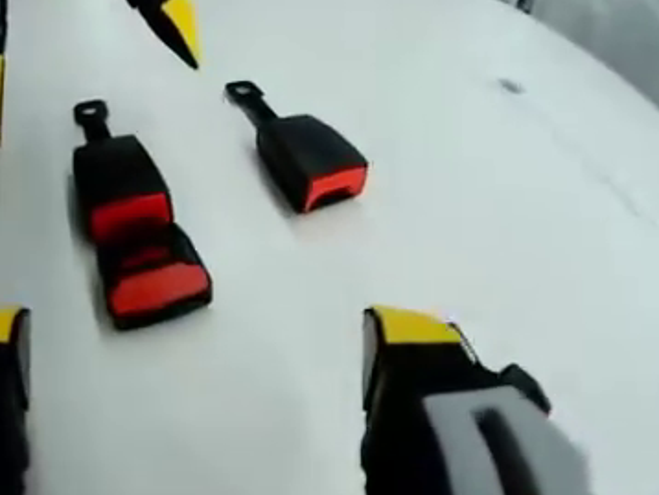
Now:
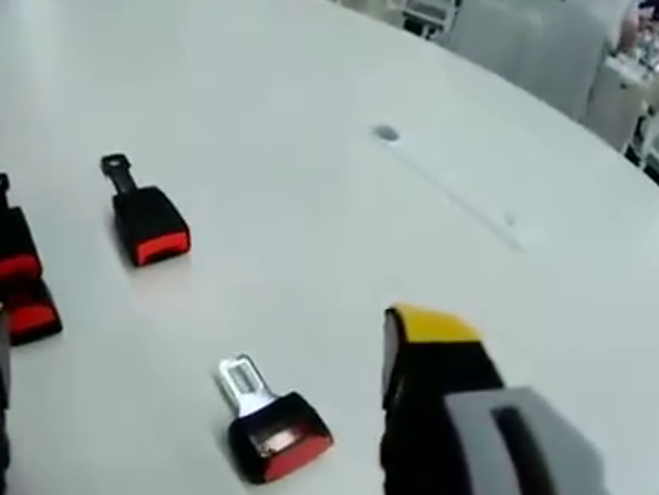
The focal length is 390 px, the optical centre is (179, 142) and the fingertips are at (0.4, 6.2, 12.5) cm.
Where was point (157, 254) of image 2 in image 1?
[329, 195]
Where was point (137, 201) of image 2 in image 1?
[294, 128]
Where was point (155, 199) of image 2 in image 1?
[315, 129]
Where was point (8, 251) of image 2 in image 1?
[123, 191]
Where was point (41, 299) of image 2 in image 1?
[181, 254]
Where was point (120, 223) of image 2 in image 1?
[272, 157]
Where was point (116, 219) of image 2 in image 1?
[264, 153]
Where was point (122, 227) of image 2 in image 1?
[276, 161]
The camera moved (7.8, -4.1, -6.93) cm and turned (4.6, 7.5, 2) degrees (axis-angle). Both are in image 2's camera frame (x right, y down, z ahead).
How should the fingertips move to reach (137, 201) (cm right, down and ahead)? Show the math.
Match in image 1: (294, 128)
Lens distortion: small
With the camera's turn undone = (294, 128) rotated by (-4.6, -7.5, -2) degrees = (240, 156)
Disparity in x = 240 - 137 = 103 px
Pixels from centre = 240 - 179 = 61 px
Depth = (focal length · move right - pixels from centre · move ahead) / disparity = (390 · 7.8 - 61 · (-6.93)) / 103 = (3042 - (-422.73)) / 103 = 3464.73 / 103 = 33.6 cm
Right of the camera = (x - centre x) · depth / focal length = (137 - 179) · 33.6 / 390 = -3.6 cm
Down from the camera = (y - centre y) · depth / focal length = (201 - 142) · 33.6 / 390 = 5.1 cm
Offset = (right, down, depth) - fingertips = (-3.6, 5.1, 33.6) - (0.4, 6.2, 12.5) = (-4.0, -1.1, 21.1) cm
Would the fingertips close on that exact spot? no
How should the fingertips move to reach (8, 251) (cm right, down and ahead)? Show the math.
Match in image 1: (123, 191)
Lens distortion: too large to triangulate
Depth by eye ≈ 27.0 cm
Right of the camera ≈ -13.1 cm
Down from the camera ≈ 8.4 cm
Offset = (right, down, depth) - fingertips = (-13.1, 8.4, 27.0) - (0.4, 6.2, 12.5) = (-13.5, 2.2, 14.5) cm
Would the fingertips close on that exact spot? no
